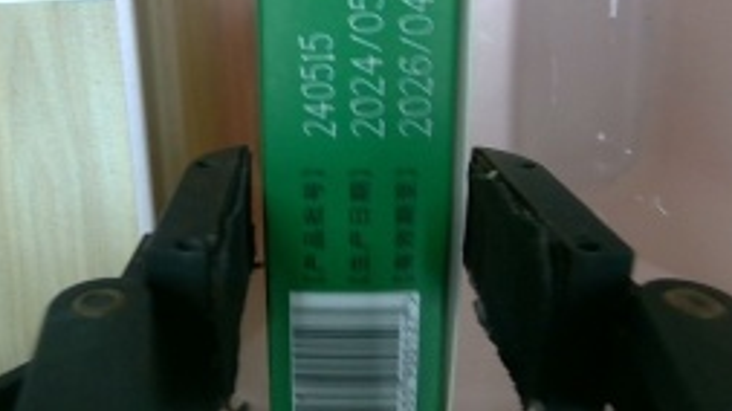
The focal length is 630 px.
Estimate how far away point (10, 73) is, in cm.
23.0
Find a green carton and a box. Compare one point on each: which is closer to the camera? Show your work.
Green carton: pixel (363, 73), depth ≈ 7.4 cm
Box: pixel (707, 30), depth ≈ 20.4 cm
Comparison: 7.4 < 20.4
Closer: green carton
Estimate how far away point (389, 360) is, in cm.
8.4
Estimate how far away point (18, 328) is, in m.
0.257
